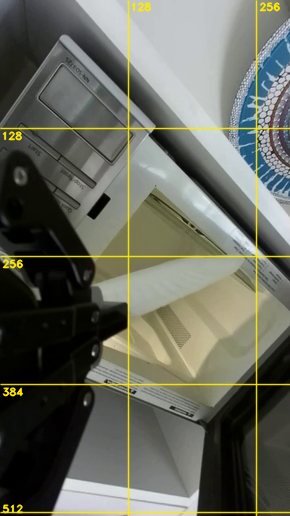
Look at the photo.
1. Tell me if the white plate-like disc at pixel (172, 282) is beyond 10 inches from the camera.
No
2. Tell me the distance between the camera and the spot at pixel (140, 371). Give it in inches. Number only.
15.7
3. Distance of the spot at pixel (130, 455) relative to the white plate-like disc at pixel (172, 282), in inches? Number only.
15.9
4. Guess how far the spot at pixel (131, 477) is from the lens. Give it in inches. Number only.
17.2
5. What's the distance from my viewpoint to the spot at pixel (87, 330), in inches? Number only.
4.7
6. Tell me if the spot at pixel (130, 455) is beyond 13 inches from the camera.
Yes
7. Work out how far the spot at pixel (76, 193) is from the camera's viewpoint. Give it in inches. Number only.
9.3
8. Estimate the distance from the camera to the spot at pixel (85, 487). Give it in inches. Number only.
15.2
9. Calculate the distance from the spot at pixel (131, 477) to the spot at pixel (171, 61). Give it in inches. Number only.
27.4
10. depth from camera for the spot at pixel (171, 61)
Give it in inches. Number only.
21.4
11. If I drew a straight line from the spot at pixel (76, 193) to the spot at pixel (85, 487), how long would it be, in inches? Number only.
15.0
